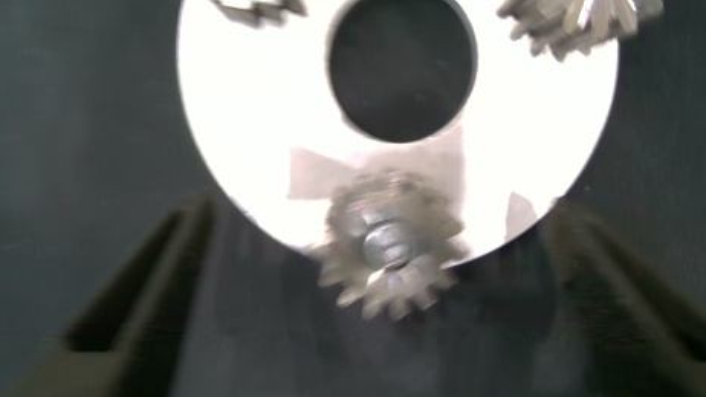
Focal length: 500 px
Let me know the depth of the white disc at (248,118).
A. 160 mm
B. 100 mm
A.
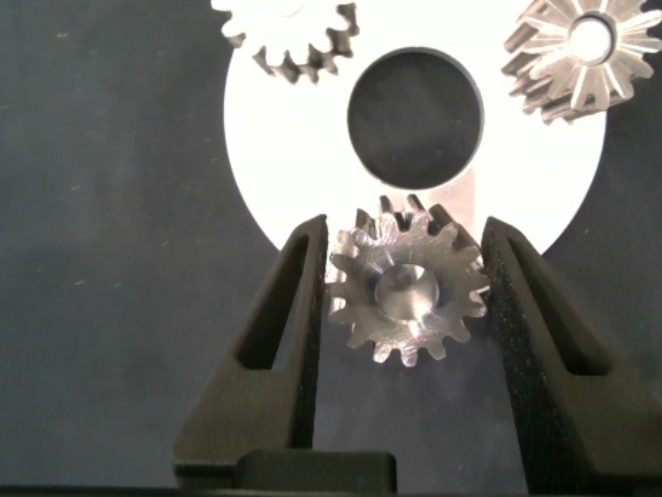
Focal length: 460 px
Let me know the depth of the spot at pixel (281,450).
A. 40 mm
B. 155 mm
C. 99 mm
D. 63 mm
D.
